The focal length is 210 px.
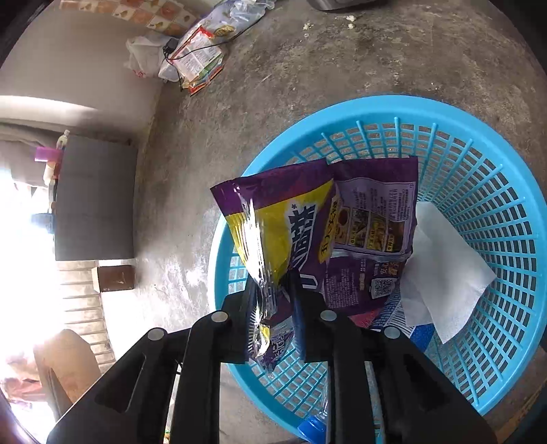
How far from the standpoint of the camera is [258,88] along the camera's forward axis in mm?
432

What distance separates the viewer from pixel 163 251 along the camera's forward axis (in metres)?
0.651

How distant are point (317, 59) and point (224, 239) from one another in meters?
0.436

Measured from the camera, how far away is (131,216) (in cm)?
85.3

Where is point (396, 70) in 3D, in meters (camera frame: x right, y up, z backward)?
(0.228, 0.283, -0.252)

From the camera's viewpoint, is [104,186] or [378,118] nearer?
[378,118]

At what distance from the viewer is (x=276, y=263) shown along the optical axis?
9.8 cm

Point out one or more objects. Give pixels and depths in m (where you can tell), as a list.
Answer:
- purple-and-yellow snack wrapper (280, 222): 0.094 m
- white tissue (441, 273)
- blue mesh basket (376, 102)

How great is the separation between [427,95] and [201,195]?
22.02 inches

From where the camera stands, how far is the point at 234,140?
0.467m

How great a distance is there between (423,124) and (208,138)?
21.53 inches

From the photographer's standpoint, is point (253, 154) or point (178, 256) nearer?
point (253, 154)

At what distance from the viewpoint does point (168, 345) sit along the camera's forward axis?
0.208 ft

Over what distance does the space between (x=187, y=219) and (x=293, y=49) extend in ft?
1.773

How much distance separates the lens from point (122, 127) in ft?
2.497

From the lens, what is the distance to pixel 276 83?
1.318 feet

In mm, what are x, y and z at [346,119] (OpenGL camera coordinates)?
(43, 60, -103)

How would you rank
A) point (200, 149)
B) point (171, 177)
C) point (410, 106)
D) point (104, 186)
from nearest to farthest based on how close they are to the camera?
point (410, 106)
point (200, 149)
point (171, 177)
point (104, 186)
